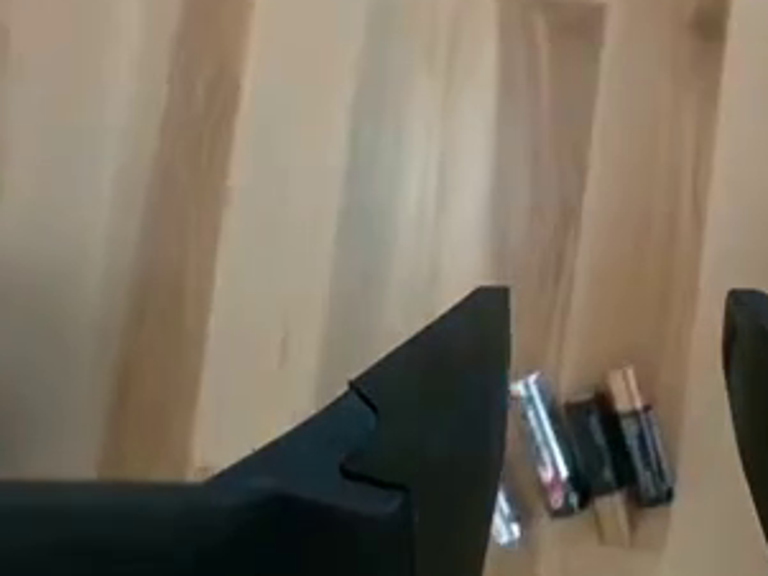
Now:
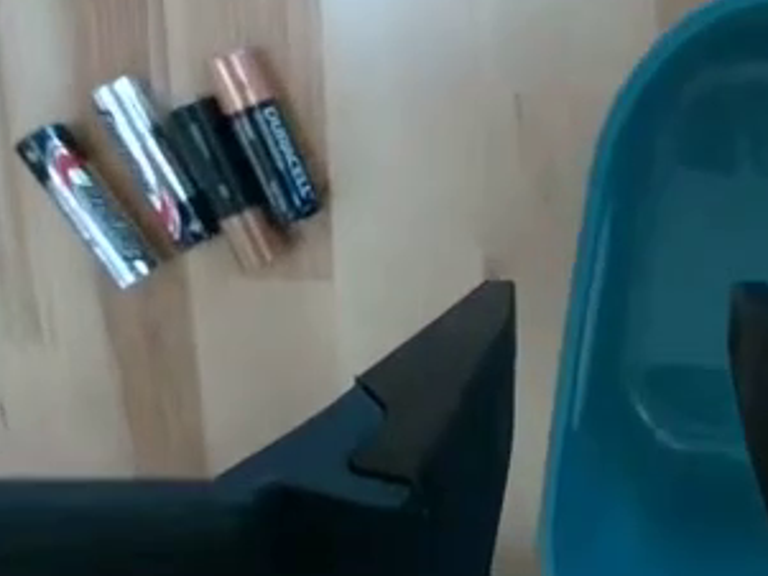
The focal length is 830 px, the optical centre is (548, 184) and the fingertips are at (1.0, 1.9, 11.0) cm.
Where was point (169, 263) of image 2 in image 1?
[537, 528]
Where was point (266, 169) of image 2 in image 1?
[643, 460]
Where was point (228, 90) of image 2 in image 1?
[620, 394]
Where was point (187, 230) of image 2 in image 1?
[567, 502]
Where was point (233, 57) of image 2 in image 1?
[628, 369]
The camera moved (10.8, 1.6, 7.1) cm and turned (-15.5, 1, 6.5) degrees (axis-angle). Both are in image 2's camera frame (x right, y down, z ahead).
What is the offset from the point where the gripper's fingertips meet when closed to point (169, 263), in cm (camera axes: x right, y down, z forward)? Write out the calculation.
Match in image 1: (537, 528)
Lens distortion: small
Without the rotation = (537, 528) rotated by (15.5, -1, -6.5) degrees = (548, 286)
Disparity in x = 548 - 169 = 379 px
Pixels from centre = 548 - 548 = 0 px
Depth = (focal length × move right - pixels from centre × move ahead) / disparity = (830 × 10.8 - 0 × 7.1) / 379 = (8964 - 0) / 379 = 8964 / 379 = 23.7 cm
Right of the camera = (x - centre x) × depth / focal length = (169 - 548) × 23.7 / 830 = -10.8 cm
Down from the camera = (y - centre y) × depth / focal length = (263 - 184) × 23.7 / 830 = 2.3 cm
Offset = (right, down, depth) - fingertips = (-10.8, 2.3, 23.7) - (1.0, 1.9, 11.0) = (-11.8, 0.4, 12.7) cm
Would closing now pinch that exact spot? no
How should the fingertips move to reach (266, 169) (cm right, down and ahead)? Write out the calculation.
Match in image 1: (643, 460)
Lens distortion: small
Without the rotation = (643, 460) rotated by (15.5, -1, -6.5) degrees = (641, 215)
Disparity in x = 641 - 266 = 375 px
Pixels from centre = 641 - 548 = 93 px
Depth = (focal length × move right - pixels from centre × move ahead) / disparity = (830 × 10.8 - 93 × 7.1) / 375 = (8964 - 660.3) / 375 = 8303.7 / 375 = 22.1 cm
Right of the camera = (x - centre x) × depth / focal length = (266 - 548) × 22.1 / 830 = -7.5 cm
Down from the camera = (y - centre y) × depth / focal length = (169 - 184) × 22.1 / 830 = -0.4 cm
Offset = (right, down, depth) - fingertips = (-7.5, -0.4, 22.1) - (1.0, 1.9, 11.0) = (-8.5, -2.3, 11.1) cm
Would closing now pinch that exact spot? no
